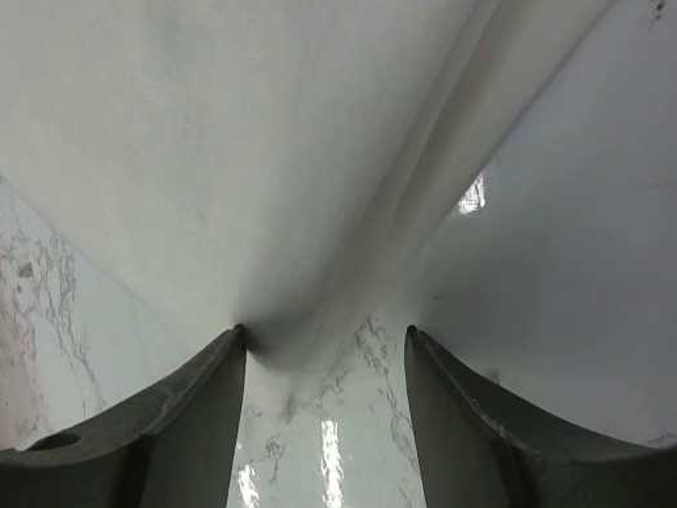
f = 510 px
Between the spot at [555, 167] and the spot at [588, 452], the greater distance from the camera belongs to the spot at [555, 167].
Relative to the camera, the spot at [446, 64] sits at a depth of 0.117 m.
From the look of it, the spot at [226, 7] is 0.142 m from the camera.
From where the picture was taken, the spot at [554, 55] is about 0.110 m away.
The range from the camera to the spot at [197, 261] is 0.178 m.
From the lens, the spot at [139, 344] is about 0.248 m away.
